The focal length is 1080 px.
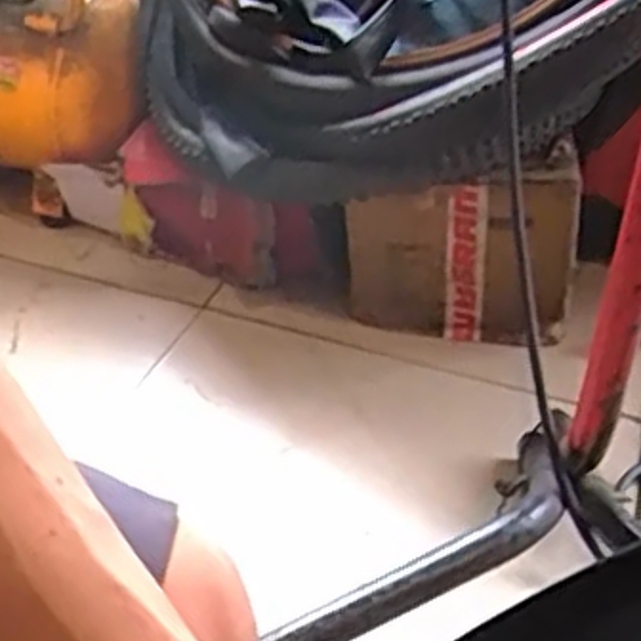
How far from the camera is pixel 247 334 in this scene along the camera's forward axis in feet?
4.764

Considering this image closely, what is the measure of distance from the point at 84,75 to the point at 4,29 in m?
0.143

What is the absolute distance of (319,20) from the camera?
131.2 cm

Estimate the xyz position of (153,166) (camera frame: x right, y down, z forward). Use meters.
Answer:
(-0.238, -0.219, 1.521)

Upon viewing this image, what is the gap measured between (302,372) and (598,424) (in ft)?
1.545

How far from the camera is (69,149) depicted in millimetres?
1506

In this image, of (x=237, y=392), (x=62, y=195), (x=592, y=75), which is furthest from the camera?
(x=62, y=195)

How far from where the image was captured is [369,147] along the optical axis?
4.217 ft

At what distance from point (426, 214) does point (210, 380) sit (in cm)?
34.8

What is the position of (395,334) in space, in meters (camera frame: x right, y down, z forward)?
(0.100, 0.018, 1.464)

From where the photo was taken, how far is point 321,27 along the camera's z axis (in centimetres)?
130.7

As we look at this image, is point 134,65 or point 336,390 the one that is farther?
point 134,65

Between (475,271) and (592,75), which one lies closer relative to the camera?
(592,75)

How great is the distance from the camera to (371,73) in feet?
4.204

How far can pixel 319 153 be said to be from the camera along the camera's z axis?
1.329m

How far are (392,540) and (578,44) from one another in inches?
23.07

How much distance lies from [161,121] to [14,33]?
24.7cm

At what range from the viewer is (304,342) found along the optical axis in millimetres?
1430

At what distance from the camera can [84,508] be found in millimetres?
373

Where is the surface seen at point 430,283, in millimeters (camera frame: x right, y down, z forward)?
(142, -50, 1427)

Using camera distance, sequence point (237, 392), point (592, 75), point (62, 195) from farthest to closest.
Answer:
point (62, 195) → point (237, 392) → point (592, 75)

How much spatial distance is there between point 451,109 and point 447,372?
34.9cm

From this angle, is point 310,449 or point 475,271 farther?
point 475,271
